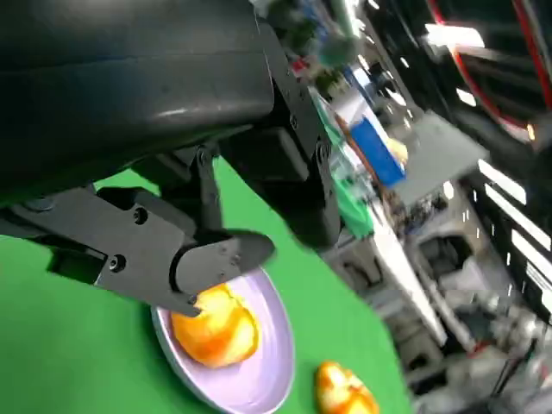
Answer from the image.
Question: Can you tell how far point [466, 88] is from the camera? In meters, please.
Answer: 4.984

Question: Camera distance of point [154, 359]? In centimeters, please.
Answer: 26.1

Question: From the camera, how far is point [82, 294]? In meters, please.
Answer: 0.242

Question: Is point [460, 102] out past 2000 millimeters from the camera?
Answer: yes

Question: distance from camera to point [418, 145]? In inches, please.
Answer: 58.2

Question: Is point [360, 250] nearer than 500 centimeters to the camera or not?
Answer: yes

